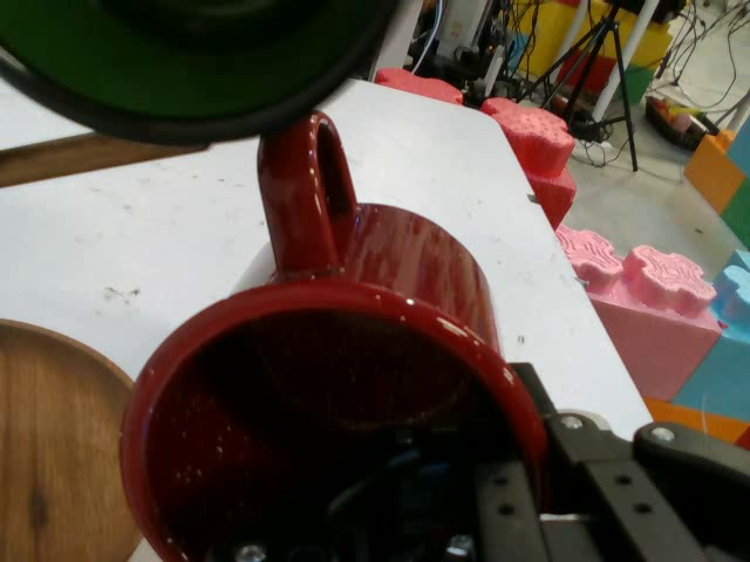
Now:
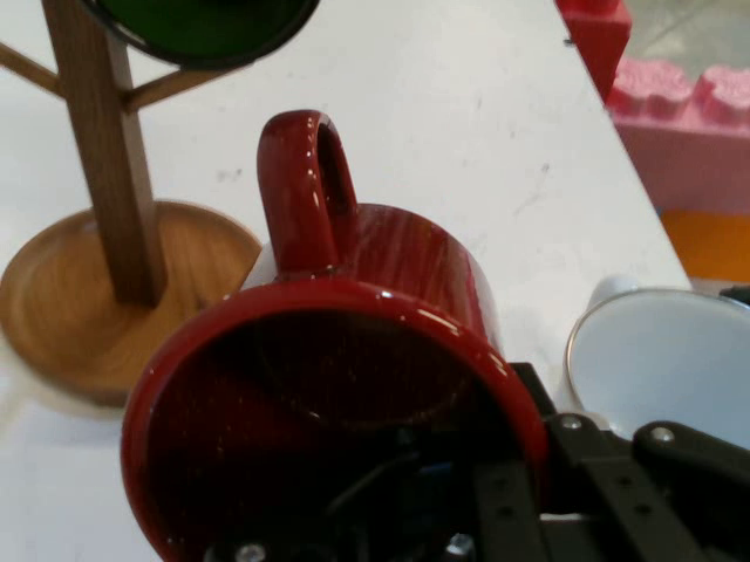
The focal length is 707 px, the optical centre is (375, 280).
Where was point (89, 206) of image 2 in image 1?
out of view
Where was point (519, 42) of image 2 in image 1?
[482, 190]
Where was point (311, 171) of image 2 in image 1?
moved
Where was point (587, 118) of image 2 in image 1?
[562, 285]
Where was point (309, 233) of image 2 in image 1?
moved
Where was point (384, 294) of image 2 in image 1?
moved
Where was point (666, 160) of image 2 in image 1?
hidden
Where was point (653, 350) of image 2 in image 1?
out of view
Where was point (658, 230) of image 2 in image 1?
hidden
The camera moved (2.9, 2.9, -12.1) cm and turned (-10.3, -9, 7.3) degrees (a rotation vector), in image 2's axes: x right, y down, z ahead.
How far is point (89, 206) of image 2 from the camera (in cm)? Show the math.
Same point in image 1: out of view, so can't triangulate
Depth ≈ 47.3 cm
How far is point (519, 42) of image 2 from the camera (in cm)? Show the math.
Same point in image 1: (482, 190)
Lens distortion: small
Corrected for the turn = (482, 190) rotated by (10.3, 9, -7.3) degrees = (585, 29)
Parallax in x = 585 - 519 = 66 px
Pixels from centre = 585 - 375 = 210 px
Depth = (focal length * move right - pixels from centre * move ahead) / parallax = (707 * 2.9 - 210 * (-12.1)) / 66 = (2050.3 - (-2541)) / 66 = 4591.3 / 66 = 69.6 cm
